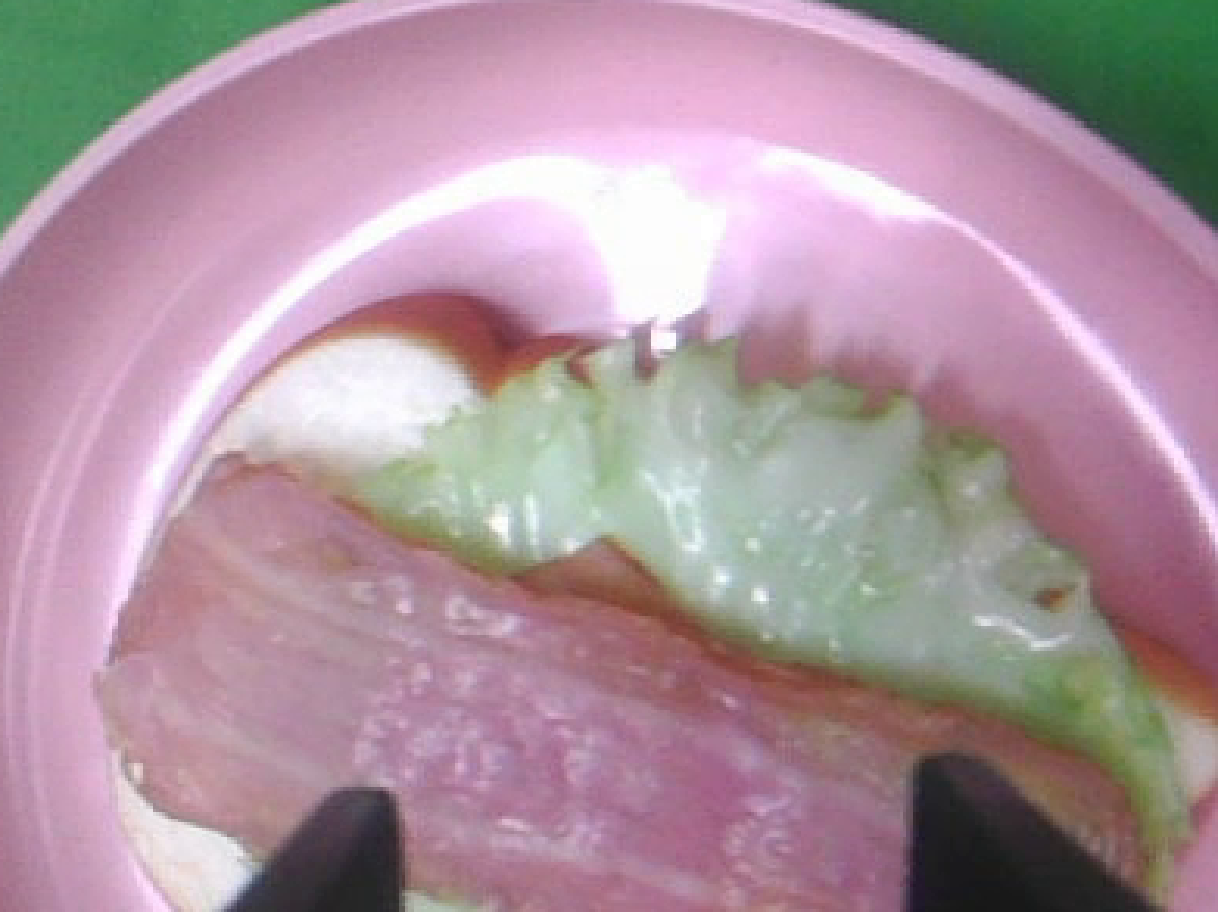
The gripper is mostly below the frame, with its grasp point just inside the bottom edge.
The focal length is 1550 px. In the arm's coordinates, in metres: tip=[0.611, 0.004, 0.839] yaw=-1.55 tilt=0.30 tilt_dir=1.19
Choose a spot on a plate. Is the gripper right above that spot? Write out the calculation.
Plate: pixel (580, 147)
Spot straight below the gripper: (777, 605)
Gap right in the image: about -0.032 m
Gap up in the image: about 0.053 m
Image right, in the arm's axes = (cos(yaw), sin(yaw)) = (cos(-1.55), sin(-1.55)) = (0.021, -1.000)
Image up, in the arm's axes = (-sin(yaw), cos(yaw)) = (1.000, 0.021)
Move = gap right * image right + gap up * image up = -0.032 * (0.021, -1.000) + 0.053 * (1.000, 0.021) = (0.052, 0.033) m
Goal = tip + move = (0.611, 0.004) + (0.052, 0.033) = (0.663, 0.037) m
Distance to move = sqrt(0.052^2 + 0.033^2) = 0.062 m
Lined up (within 0.02 m)? 0.062 >= 0.02, so no
